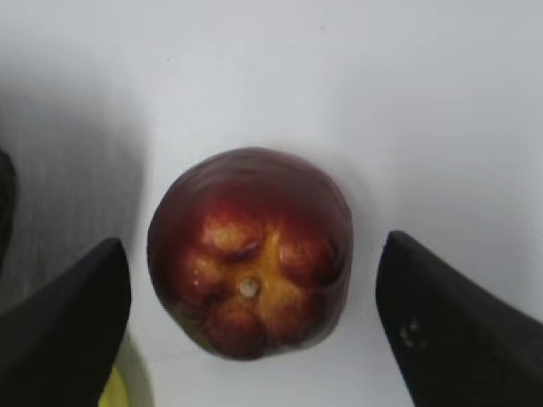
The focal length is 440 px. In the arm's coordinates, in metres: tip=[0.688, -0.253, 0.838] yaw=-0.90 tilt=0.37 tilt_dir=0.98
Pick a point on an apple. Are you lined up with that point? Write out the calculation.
Apple: at (250, 251)
Going straight down, the gripper lands at: (254, 272)
Gap right in the picture ≈ 0.000 m
Gap up in the picture ≈ 0.009 m
Picture right, in the arm's axes = (cos(yaw), sin(yaw)) = (cos(-0.90), sin(-0.90)) = (0.622, -0.783)
Picture up, in the arm's axes = (-sin(yaw), cos(yaw)) = (0.783, 0.622)
Move = gap right × picture right + gap up × picture up = 0.000 × (0.622, -0.783) + 0.009 × (0.783, 0.622) = (0.007, 0.006) m
New position = tip + move = (0.688, -0.253) + (0.007, 0.006) = (0.695, -0.247) m
Distance to move = √(0.007² + 0.006²) = 0.009 m
Lined up (within 0.02 m)? 0.009 < 0.02, so yes
